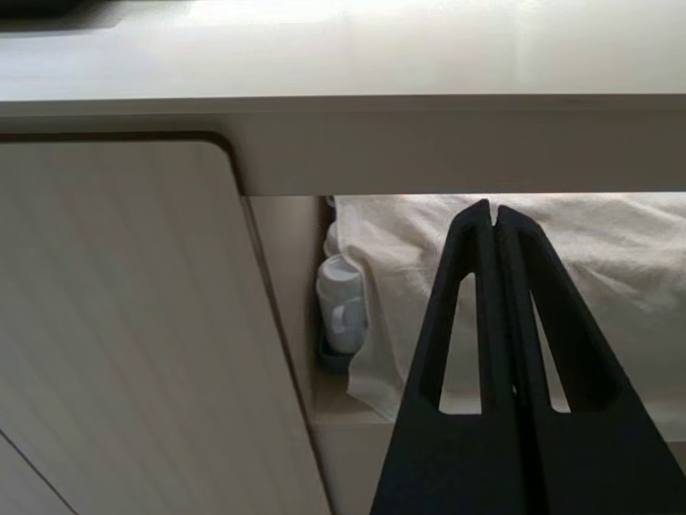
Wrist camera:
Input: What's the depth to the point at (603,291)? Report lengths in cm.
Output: 77.4
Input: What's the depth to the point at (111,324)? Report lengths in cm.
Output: 71.8
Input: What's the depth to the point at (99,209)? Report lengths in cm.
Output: 60.2
